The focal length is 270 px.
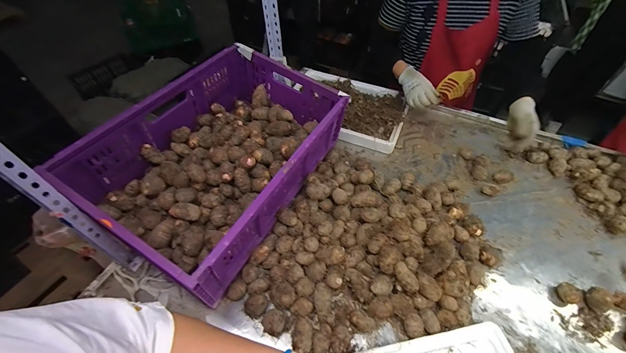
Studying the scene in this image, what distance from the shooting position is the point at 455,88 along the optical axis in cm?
97.0

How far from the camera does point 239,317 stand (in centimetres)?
59.7

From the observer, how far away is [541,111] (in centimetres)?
203.0

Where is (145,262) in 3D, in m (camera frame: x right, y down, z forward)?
(-0.419, 0.215, 0.678)

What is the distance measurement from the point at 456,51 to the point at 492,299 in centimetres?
74.0

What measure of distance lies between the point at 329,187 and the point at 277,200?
0.16 metres

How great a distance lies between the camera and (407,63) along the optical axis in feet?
3.13

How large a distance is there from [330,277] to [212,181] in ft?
1.24

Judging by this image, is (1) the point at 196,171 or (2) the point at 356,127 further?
(2) the point at 356,127

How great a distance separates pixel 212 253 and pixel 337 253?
29.7cm

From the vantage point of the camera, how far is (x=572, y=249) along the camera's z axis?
28.02 inches

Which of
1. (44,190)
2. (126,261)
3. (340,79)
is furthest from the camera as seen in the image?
(340,79)

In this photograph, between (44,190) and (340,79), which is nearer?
(44,190)

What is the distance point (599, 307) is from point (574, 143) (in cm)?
55.4

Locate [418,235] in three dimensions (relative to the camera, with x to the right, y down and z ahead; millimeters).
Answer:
(266, 147, 680)

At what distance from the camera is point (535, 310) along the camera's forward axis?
24.55 inches

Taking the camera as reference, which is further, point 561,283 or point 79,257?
point 79,257

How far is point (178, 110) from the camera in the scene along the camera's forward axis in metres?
0.73

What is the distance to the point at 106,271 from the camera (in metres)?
0.64

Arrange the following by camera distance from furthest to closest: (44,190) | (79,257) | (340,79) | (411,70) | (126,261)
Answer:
(79,257), (340,79), (411,70), (126,261), (44,190)

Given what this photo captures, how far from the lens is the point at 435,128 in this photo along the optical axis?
989 millimetres

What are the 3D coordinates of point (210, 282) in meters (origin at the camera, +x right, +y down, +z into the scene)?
(-0.203, 0.210, 0.537)

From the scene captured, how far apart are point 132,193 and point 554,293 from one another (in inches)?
41.89
